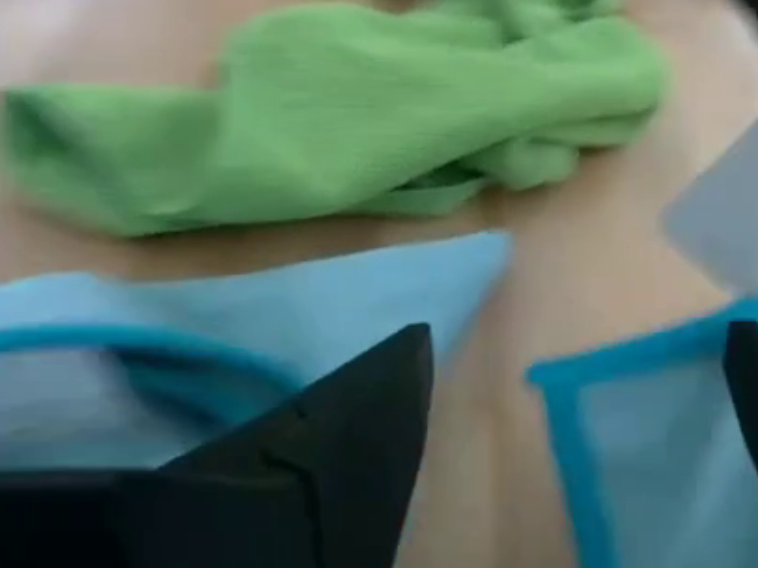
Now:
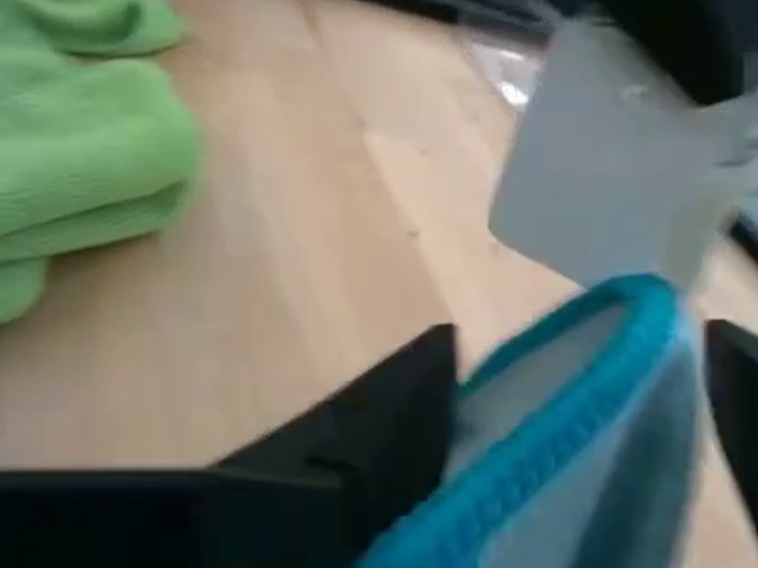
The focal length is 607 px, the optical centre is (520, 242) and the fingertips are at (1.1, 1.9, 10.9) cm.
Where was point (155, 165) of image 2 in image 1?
[638, 91]
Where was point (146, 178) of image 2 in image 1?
[633, 99]
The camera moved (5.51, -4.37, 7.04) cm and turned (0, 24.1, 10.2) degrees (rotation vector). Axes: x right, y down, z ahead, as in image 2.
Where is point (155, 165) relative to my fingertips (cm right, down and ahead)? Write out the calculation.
Same point in image 1: (638, 91)
Lens distortion: small
With the camera's turn undone = (638, 91) rotated by (0, -24.1, -10.2) degrees = (351, 93)
Shift in x = 351 - 155 = 196 px
Pixels from centre = 351 - 520 = -169 px
Depth = (focal length · move right - pixels from centre · move ahead) / shift = (607 · 5.51 - (-169) · 7.04) / 196 = (3344.57 - (-1189.76)) / 196 = 4534.33 / 196 = 23.1 cm
Right of the camera = (x - centre x) · depth / focal length = (155 - 520) · 23.1 / 607 = -13.9 cm
Down from the camera = (y - centre y) · depth / focal length = (165 - 242) · 23.1 / 607 = -2.9 cm
From the fingertips = (right, down, depth) - fingertips = (-13.9, -2.9, 23.1) - (1.1, 1.9, 10.9) = (-15.0, -4.8, 12.2) cm
Would the fingertips close on that exact spot? no
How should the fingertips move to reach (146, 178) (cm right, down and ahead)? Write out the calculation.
Same point in image 1: (633, 99)
Lens distortion: small
With the camera's turn undone = (633, 99) rotated by (0, -24.1, -10.2) degrees = (347, 101)
Shift in x = 347 - 146 = 201 px
Pixels from centre = 347 - 520 = -173 px
Depth = (focal length · move right - pixels from centre · move ahead) / shift = (607 · 5.51 - (-173) · 7.04) / 201 = (3344.57 - (-1217.92)) / 201 = 4562.49 / 201 = 22.7 cm
Right of the camera = (x - centre x) · depth / focal length = (146 - 520) · 22.7 / 607 = -14.0 cm
Down from the camera = (y - centre y) · depth / focal length = (178 - 242) · 22.7 / 607 = -2.4 cm
From the fingertips = (right, down, depth) - fingertips = (-14.0, -2.4, 22.7) - (1.1, 1.9, 10.9) = (-15.1, -4.3, 11.8) cm
Would the fingertips close on that exact spot? no
